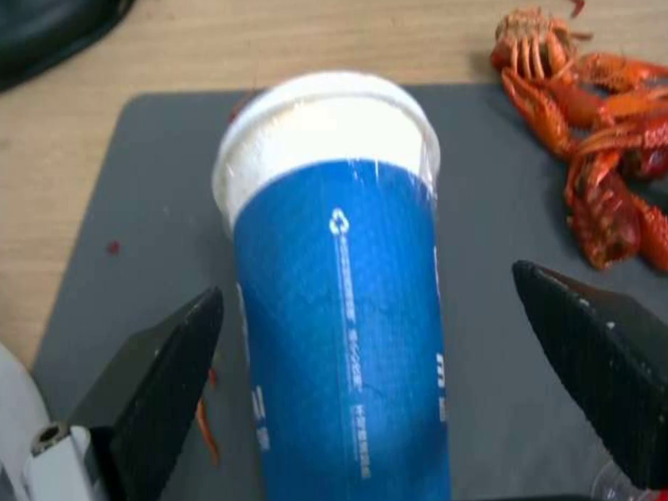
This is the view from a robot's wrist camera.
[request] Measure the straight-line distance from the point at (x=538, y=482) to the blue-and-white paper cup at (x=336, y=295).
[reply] About 11.4 centimetres
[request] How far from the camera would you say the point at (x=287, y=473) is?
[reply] About 11.5 centimetres
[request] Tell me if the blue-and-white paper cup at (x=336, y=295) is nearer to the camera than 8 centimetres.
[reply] No
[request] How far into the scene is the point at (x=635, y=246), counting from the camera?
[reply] About 17.3 centimetres
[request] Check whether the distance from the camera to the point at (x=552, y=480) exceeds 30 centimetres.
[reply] No
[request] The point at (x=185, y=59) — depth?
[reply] About 32.4 centimetres
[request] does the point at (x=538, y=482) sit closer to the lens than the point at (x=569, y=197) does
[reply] Yes
